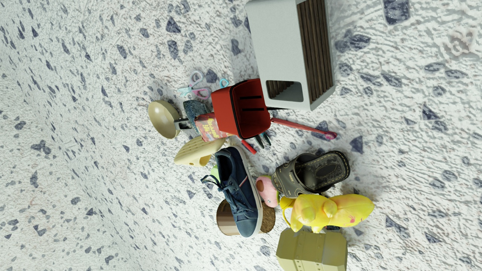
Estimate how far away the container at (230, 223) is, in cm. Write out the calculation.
Edge pixels: (216, 216), (275, 219)
True size across the view ≈ 20.2 cm
Apparent size = sqrt((275 - 216)^2 + (219 - 216)^2) = 59 px
Focal length ≈ 350 px
Distance = focal length * true size / apparent size = 350 * 20.2 / 59 = 119.8 cm
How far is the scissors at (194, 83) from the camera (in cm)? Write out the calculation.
Edge pixels: (177, 90), (210, 90)
True size across the view ≈ 10.7 cm
Apparent size = 210 - 177 = 33 px
Distance = focal length * true size / apparent size = 350 * 10.7 / 33 = 113.5 cm
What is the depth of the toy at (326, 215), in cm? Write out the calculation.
Edge pixels: (291, 212), (371, 211)
True size across the view ≈ 20.4 cm
Apparent size = sqrt((371 - 291)^2 + (212 - 211)^2) = 80 px
Distance = focal length * true size / apparent size = 350 * 20.4 / 80 = 89.2 cm
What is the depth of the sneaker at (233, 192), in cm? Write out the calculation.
Edge pixels: (214, 155), (262, 220)
True size across the view ≈ 24.7 cm
Apparent size = sqrt((262 - 214)^2 + (220 - 155)^2) = 81 px
Distance = focal length * true size / apparent size = 350 * 24.7 / 81 = 106.7 cm
